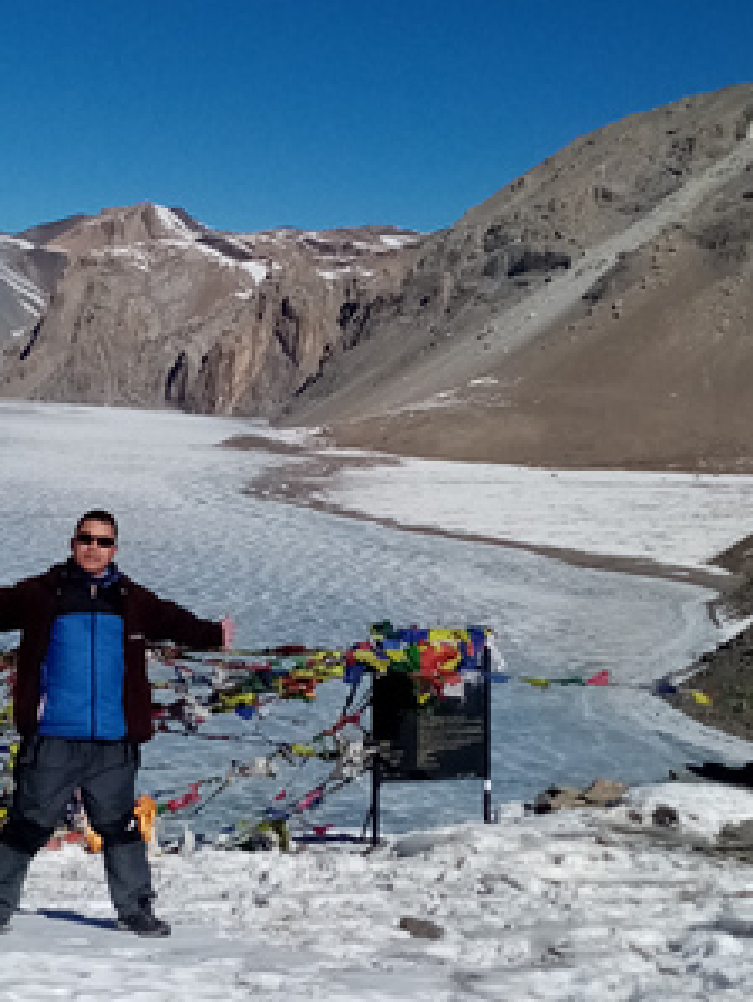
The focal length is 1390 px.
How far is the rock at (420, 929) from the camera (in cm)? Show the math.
Opposite edges: (397, 923), (444, 933)
True size ≈ 18.8 cm
Size in pixels = √((444 - 397)² + (933 - 923)²) = 48 px
Depth = focal length × true size / size in pixels = 1390 × 18.8 / 48 = 544.4 cm
